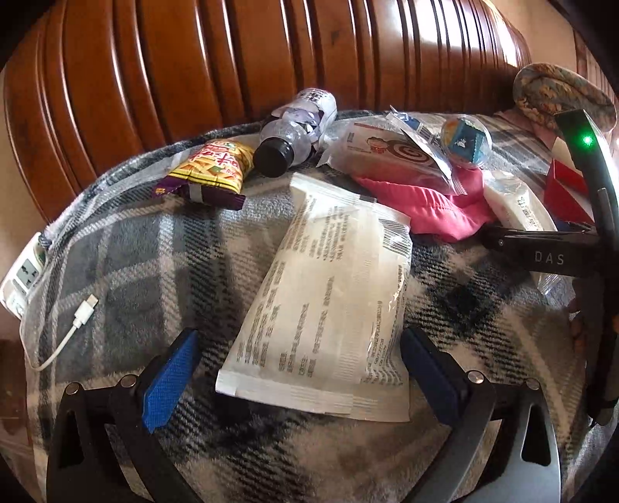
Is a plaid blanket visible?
yes
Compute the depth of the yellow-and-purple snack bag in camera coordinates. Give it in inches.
6.8 in
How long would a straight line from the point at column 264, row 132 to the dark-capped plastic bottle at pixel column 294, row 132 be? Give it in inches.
1.1 in
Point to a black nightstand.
No black nightstand in view, so I can't say.
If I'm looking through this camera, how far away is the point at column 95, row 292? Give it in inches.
5.4 in
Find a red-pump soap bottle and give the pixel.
I can't answer that: there isn't a red-pump soap bottle in the photo.
